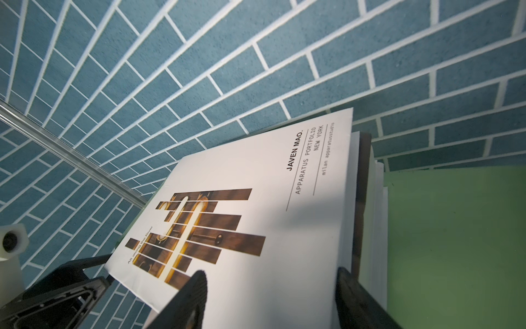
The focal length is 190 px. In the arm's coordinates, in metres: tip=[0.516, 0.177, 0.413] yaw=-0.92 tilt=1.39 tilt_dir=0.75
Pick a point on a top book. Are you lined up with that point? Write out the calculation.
Top book: at (243, 216)
Spot straight below the gripper: (273, 285)
Gap right in the image ≈ -0.026 m
Gap up in the image ≈ 0.055 m
Image right, in the arm's axes = (cos(yaw), sin(yaw)) = (cos(-0.92), sin(-0.92)) = (0.606, -0.796)
Image up, in the arm's axes = (-sin(yaw), cos(yaw)) = (0.796, 0.606)
Move = gap right × image right + gap up × image up = -0.026 × (0.606, -0.796) + 0.055 × (0.796, 0.606) = (0.028, 0.054) m
New position = tip + move = (0.516, 0.177) + (0.028, 0.054) = (0.544, 0.231) m
Length of the move = √(0.028² + 0.054²) = 0.061 m
Lined up (within 0.02 m)? 0.061 ≥ 0.02, so no
